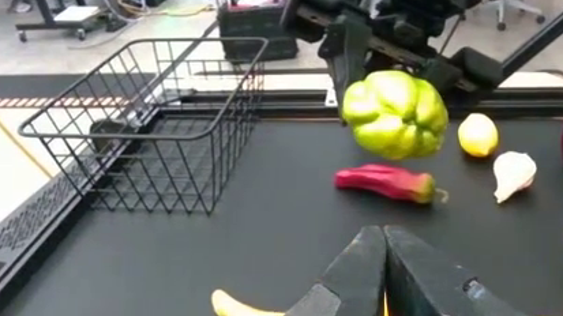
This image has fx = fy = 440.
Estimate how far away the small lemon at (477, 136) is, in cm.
58.0
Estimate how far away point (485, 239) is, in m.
0.479
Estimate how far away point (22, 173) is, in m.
2.166
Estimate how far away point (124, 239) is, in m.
0.502
